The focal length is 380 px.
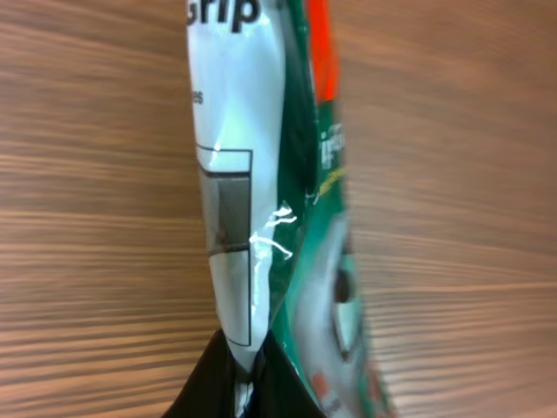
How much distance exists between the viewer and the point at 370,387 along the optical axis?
230 millimetres

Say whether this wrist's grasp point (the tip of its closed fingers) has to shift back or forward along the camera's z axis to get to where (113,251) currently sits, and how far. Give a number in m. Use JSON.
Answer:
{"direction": "forward", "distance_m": 0.058}

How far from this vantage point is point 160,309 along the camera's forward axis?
0.17 m

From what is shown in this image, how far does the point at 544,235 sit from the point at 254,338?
0.30 metres

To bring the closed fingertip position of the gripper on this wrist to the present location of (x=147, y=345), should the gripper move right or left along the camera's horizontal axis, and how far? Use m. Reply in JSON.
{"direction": "left", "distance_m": 0.050}

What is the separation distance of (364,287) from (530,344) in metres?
0.18

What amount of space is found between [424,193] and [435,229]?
0.085 feet

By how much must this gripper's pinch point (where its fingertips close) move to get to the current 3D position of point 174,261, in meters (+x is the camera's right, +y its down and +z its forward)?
(-0.038, -0.011, 0.071)

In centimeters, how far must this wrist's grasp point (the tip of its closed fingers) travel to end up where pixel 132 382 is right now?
10.1

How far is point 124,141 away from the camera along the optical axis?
148mm

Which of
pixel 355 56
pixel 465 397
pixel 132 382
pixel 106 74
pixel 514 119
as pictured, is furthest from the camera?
pixel 465 397

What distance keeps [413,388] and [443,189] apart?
0.427 ft

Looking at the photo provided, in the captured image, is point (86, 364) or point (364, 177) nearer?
point (86, 364)

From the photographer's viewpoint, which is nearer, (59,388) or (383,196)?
(59,388)

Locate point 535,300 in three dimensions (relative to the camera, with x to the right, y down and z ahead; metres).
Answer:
(0.193, 0.069, 0.301)

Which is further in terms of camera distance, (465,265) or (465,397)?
(465,397)

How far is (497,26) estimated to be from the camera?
0.774 feet

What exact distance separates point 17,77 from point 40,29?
0.02 meters

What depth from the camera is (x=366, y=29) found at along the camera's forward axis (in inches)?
7.60

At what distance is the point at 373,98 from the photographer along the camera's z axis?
202 mm

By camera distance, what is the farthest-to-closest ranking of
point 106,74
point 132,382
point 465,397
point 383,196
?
point 465,397, point 383,196, point 132,382, point 106,74

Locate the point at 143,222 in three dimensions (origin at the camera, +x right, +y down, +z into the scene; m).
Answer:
(-0.058, 0.006, 0.156)

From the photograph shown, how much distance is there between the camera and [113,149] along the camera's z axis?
0.479 ft

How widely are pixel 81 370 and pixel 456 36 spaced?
0.849 ft

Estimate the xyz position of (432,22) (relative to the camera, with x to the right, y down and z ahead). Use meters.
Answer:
(0.084, -0.102, 0.212)

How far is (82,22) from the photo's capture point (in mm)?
134

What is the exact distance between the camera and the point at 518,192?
0.887ft
